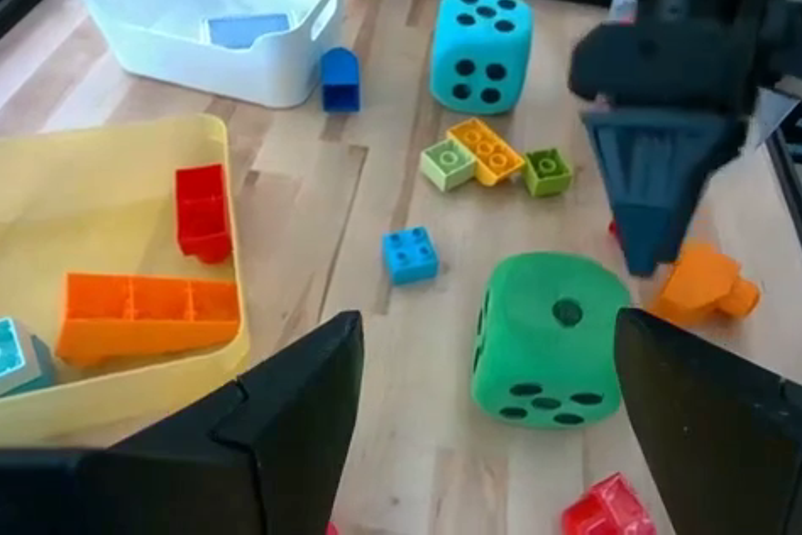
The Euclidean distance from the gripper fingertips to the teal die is 0.38 meters.
